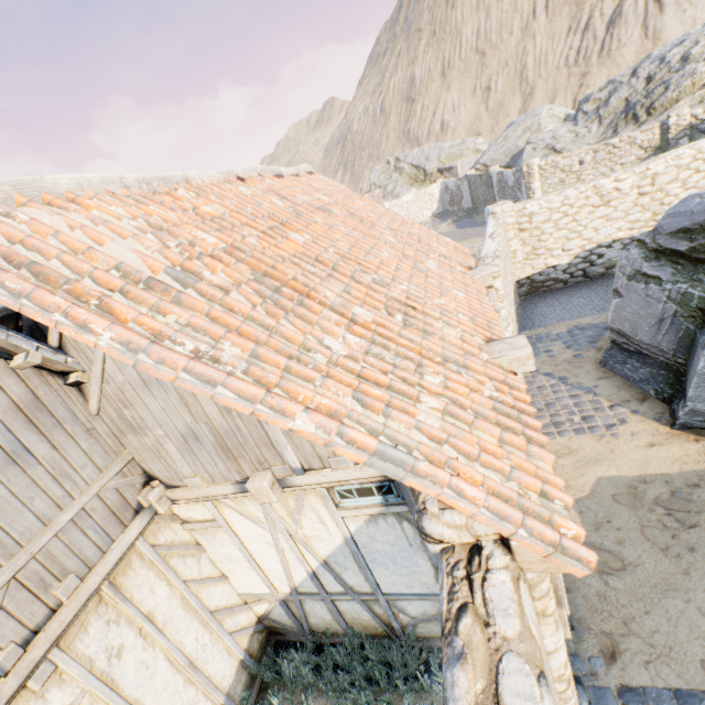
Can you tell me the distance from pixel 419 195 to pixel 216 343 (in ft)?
128

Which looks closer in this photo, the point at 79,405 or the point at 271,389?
the point at 271,389

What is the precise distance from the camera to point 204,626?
4156mm

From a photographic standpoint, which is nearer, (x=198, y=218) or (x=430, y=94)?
(x=198, y=218)

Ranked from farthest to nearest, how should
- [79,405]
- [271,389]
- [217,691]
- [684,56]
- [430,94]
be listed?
[430,94] → [684,56] → [217,691] → [79,405] → [271,389]

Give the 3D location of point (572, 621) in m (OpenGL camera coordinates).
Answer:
(2.47, -3.03, -3.97)

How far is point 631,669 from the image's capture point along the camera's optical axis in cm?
359

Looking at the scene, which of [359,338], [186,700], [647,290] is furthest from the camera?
[647,290]

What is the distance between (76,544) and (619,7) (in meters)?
65.9

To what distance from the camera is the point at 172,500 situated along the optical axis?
3.78m

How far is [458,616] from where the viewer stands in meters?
1.85

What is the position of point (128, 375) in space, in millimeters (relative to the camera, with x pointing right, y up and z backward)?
(-1965, -198, -3090)

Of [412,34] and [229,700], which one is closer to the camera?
[229,700]

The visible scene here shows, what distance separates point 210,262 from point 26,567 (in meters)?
2.71

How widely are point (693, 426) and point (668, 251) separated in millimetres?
3075

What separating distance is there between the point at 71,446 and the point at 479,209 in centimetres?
3299

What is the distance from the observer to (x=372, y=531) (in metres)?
3.58

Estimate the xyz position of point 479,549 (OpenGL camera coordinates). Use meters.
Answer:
(0.76, -1.18, -2.12)

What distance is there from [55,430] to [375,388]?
285 cm

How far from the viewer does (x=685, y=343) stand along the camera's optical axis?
19.5 feet

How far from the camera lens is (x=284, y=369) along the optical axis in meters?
2.16

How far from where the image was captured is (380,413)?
220cm

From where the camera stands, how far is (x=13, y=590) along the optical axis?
8.48 ft
